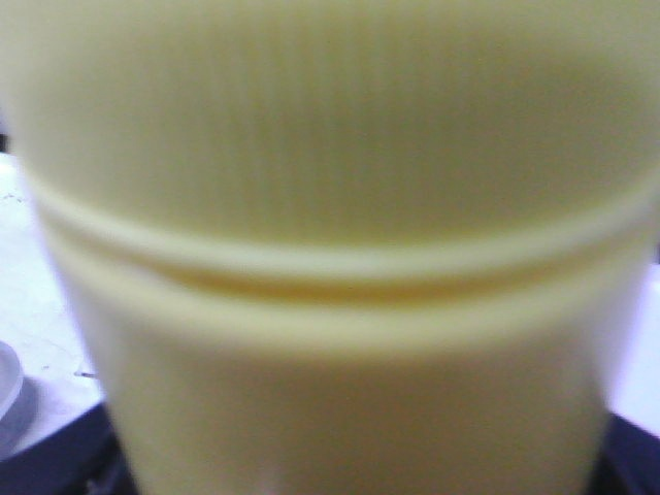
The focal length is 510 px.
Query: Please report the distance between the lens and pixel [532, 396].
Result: The camera is 0.089 m from pixel [532, 396].
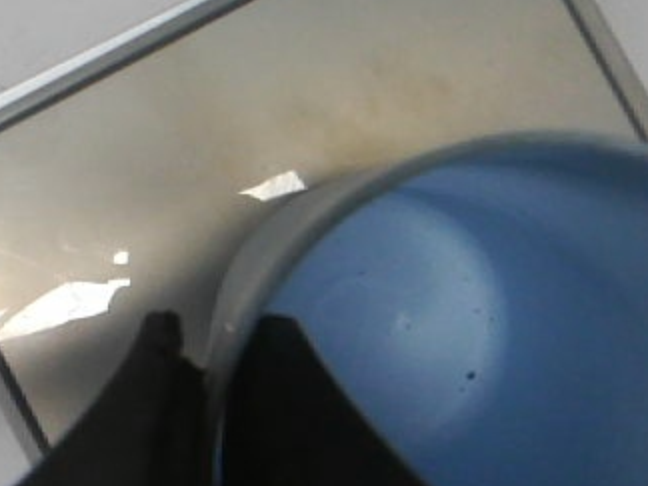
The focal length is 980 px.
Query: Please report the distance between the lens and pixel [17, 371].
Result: The camera is 0.185 m from pixel [17, 371].
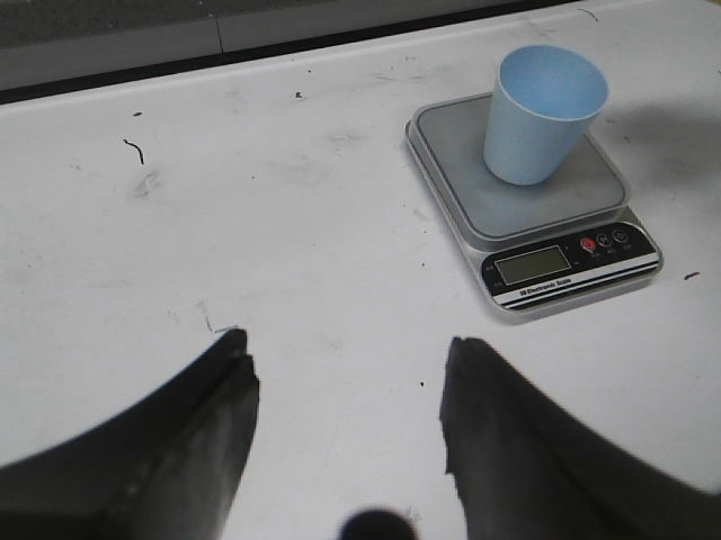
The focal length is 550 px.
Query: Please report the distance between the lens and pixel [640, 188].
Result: The camera is 0.489 m from pixel [640, 188].
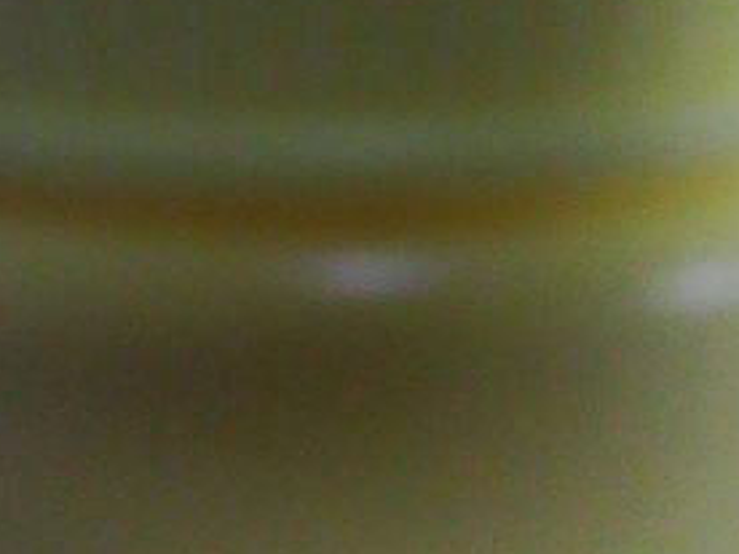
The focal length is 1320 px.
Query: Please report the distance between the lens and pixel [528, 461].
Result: The camera is 0.068 m from pixel [528, 461].
